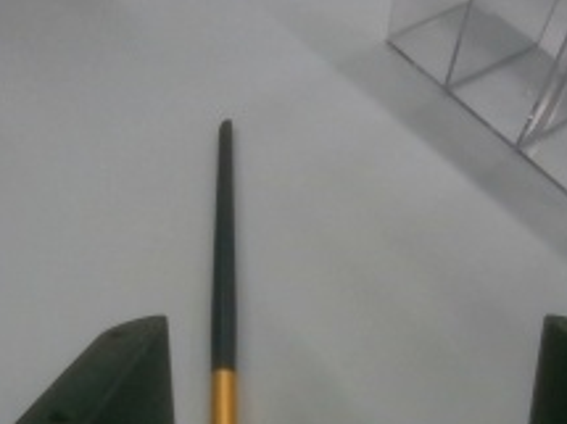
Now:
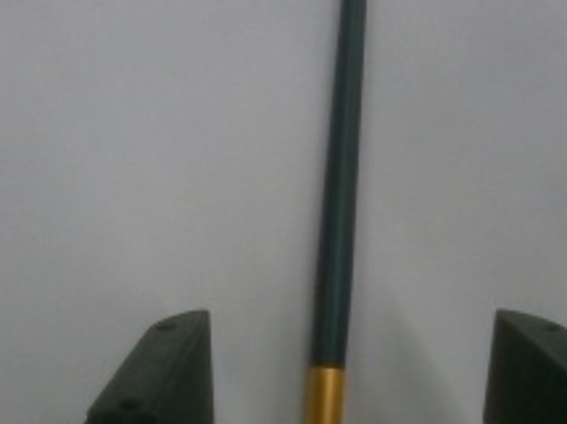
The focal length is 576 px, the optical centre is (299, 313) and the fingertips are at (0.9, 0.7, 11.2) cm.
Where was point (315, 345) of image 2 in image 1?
[214, 354]
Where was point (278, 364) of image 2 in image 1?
[189, 369]
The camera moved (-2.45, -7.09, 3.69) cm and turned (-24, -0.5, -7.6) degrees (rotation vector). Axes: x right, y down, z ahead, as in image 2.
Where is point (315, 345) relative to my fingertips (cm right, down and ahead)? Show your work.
In image 1: (214, 354)
Lens distortion: small
With the camera's turn undone = (214, 354) rotated by (24, 0.5, 7.6) degrees = (226, 92)
Parallax in y = 92 − 345 = -253 px
Pixels from centre = 92 − 313 = -221 px
Depth = (focal length × move down − pixels from centre × move ahead) / parallax = (576 × (-7.09) − (-221) × 3.69) / (-253) = (-4083.84 − (-815.49)) / (-253) = -3268.35 / (-253) = 12.9 cm
Right of the camera = (x − centre x) × depth / focal length = (315 − 299) × 12.9 / 576 = 0.4 cm
Down from the camera = (y − centre y) × depth / focal length = (345 − 313) × 12.9 / 576 = 0.7 cm
Offset = (right, down, depth) − fingertips = (0.4, 0.7, 12.9) − (0.9, 0.7, 11.2) = (-0.5, 0.0, 1.7) cm
Would closing now pinch that exact spot? no
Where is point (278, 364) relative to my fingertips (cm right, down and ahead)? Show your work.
In image 1: (189, 369)
Lens distortion: small
With the camera's turn undone = (189, 369) rotated by (24, 0.5, 7.6) degrees = (198, 106)
Parallax in y = 106 − 364 = -258 px
Pixels from centre = 106 − 313 = -207 px
Depth = (focal length × move down − pixels from centre × move ahead) / parallax = (576 × (-7.09) − (-207) × 3.69) / (-258) = (-4083.84 − (-763.83)) / (-258) = -3320.01 / (-258) = 12.9 cm
Right of the camera = (x − centre x) × depth / focal length = (278 − 299) × 12.9 / 576 = -0.5 cm
Down from the camera = (y − centre y) × depth / focal length = (364 − 313) × 12.9 / 576 = 1.1 cm
Offset = (right, down, depth) − fingertips = (-0.5, 1.1, 12.9) − (0.9, 0.7, 11.2) = (-1.4, 0.4, 1.7) cm
Would closing now pinch that exact spot? maybe
